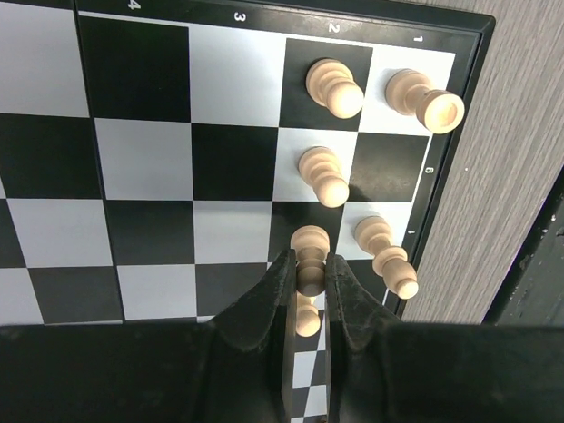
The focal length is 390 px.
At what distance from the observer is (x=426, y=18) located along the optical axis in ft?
0.446

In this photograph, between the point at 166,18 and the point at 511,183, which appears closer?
the point at 166,18

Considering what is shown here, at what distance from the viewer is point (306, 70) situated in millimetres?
139

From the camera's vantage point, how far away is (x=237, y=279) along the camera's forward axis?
0.183 m

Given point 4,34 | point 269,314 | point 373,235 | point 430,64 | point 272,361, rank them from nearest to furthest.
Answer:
point 272,361 < point 269,314 < point 4,34 < point 430,64 < point 373,235

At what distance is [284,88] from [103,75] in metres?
0.060

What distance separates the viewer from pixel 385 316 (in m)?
0.084

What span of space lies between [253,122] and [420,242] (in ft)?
0.332

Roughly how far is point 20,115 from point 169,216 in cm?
5.9

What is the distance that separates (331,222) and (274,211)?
1.03 inches

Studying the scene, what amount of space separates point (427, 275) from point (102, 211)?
17.2cm

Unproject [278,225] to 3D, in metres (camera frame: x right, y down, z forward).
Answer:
(-0.001, 0.006, 0.171)

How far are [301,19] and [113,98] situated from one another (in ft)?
0.223

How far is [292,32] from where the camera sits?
0.434ft

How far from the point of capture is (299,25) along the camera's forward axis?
13.2cm

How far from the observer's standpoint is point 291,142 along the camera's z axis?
15.2cm

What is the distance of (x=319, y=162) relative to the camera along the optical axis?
0.486 feet

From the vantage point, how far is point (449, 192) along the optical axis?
0.195 m

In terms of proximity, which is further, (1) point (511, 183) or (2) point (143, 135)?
(1) point (511, 183)

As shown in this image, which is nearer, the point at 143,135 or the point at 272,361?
the point at 272,361

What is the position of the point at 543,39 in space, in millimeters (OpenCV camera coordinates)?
(114, -75, 160)

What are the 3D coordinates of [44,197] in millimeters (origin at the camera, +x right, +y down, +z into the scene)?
(-87, -5, 151)

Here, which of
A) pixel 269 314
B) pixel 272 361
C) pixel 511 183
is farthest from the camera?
pixel 511 183
